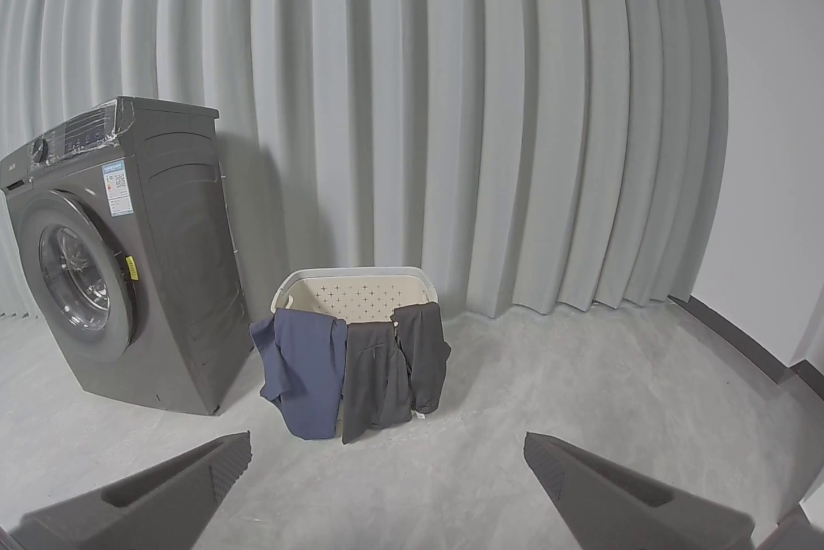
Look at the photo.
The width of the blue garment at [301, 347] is one hundred seventy-three millimetres.
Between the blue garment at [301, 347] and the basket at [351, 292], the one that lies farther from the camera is the basket.
